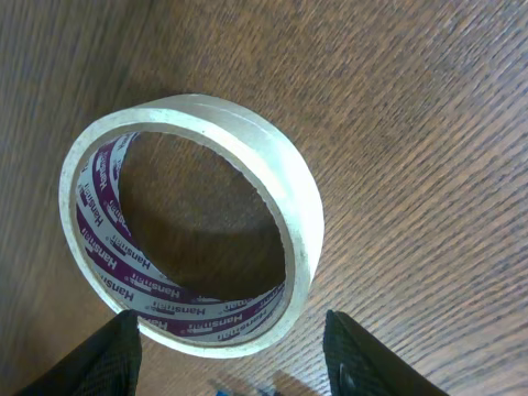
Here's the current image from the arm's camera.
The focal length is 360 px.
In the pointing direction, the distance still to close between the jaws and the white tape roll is 2.9 cm.
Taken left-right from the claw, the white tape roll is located 0.9 cm left.
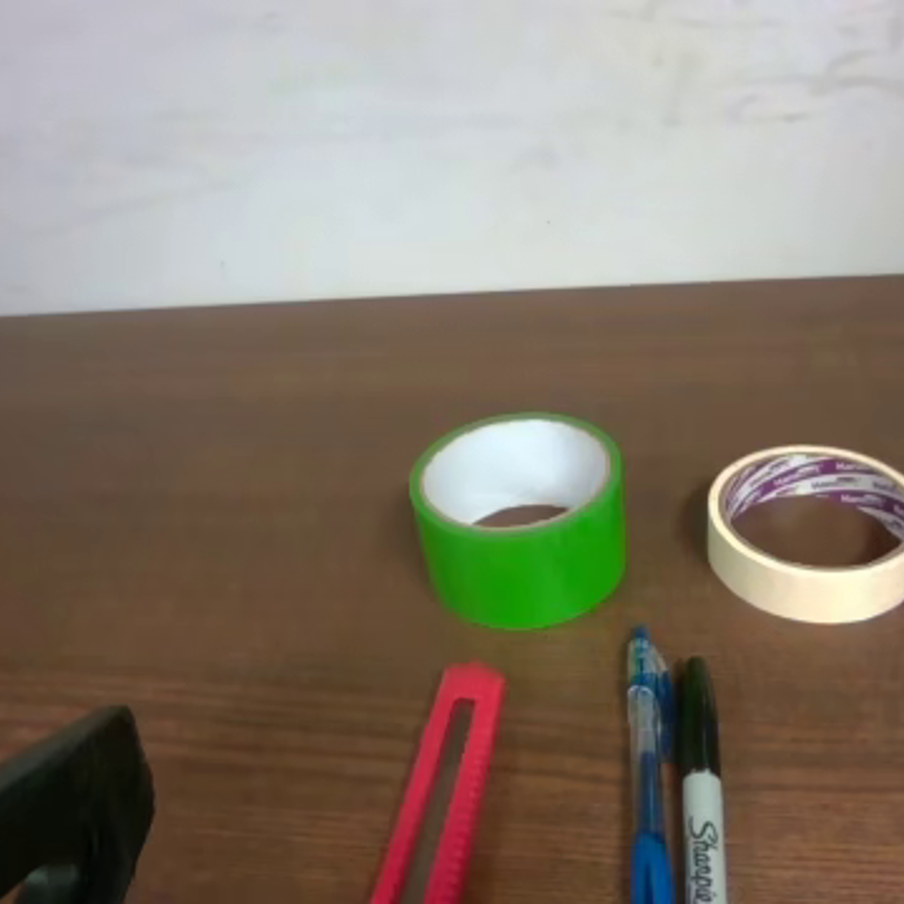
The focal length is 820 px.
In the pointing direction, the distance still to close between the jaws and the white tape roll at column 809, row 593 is 19.6 cm.
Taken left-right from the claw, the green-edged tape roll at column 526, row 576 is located 0.8 cm left.
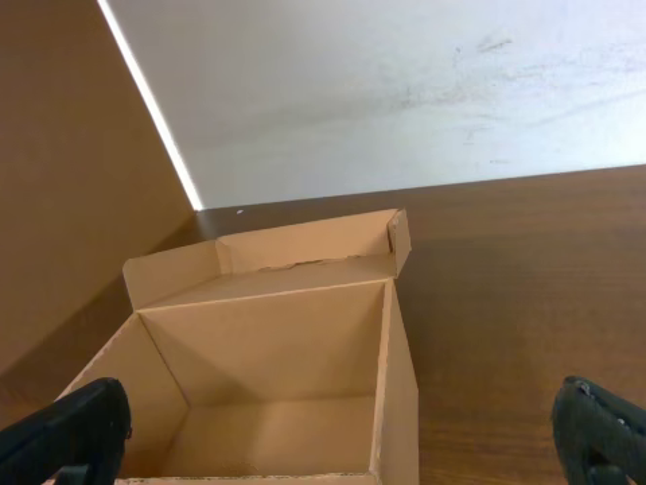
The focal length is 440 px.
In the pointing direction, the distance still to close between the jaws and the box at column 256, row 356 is 18.0 cm.
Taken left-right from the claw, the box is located 6.5 cm left.
